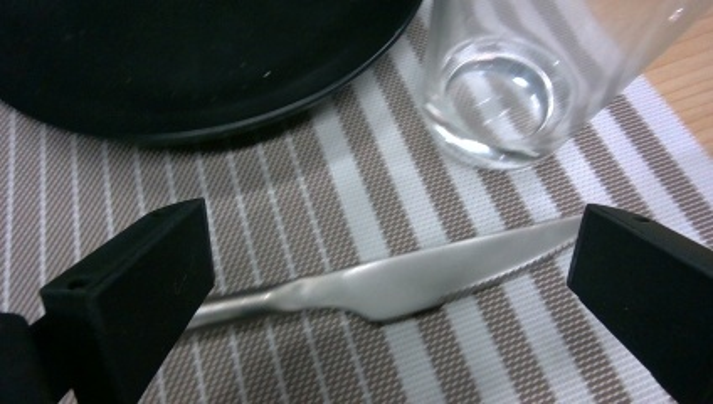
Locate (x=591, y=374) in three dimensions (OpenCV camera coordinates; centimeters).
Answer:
(7.7, 5.7, 11.9)

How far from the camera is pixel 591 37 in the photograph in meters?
0.18

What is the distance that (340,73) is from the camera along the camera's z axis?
13.8cm

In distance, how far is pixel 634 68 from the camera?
0.553 ft

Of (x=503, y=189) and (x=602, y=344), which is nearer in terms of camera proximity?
(x=602, y=344)

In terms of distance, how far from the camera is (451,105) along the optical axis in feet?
0.53

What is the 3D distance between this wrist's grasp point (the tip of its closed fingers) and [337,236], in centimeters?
3.1

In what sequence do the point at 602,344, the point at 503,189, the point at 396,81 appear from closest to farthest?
the point at 602,344 < the point at 503,189 < the point at 396,81

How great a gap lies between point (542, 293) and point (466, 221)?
0.04 metres

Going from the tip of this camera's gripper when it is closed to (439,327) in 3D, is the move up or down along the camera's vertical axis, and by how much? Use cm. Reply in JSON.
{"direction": "down", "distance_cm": 3.6}

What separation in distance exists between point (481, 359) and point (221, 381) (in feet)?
0.29

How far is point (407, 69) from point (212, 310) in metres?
0.13

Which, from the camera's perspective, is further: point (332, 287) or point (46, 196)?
point (46, 196)

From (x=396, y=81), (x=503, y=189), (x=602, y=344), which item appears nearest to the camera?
(x=602, y=344)

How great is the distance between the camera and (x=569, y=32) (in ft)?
0.58

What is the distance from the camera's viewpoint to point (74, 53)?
0.16 meters

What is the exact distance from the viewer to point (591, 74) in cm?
16.7

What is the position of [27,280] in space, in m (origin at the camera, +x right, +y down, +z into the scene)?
(-0.122, 0.029, 0.134)

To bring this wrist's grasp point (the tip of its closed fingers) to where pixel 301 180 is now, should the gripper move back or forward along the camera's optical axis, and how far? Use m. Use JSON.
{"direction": "forward", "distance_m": 0.035}

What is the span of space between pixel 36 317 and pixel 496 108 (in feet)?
0.65

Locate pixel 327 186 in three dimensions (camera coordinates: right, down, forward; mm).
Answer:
(-12, -7, 147)

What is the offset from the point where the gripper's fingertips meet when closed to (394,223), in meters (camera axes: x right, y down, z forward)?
(0.005, 0.000, 0.027)

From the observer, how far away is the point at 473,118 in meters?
0.16

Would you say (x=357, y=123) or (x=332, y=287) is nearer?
(x=332, y=287)

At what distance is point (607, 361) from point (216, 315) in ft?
0.43

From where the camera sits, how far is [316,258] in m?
0.14

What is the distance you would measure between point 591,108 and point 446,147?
6.8 centimetres
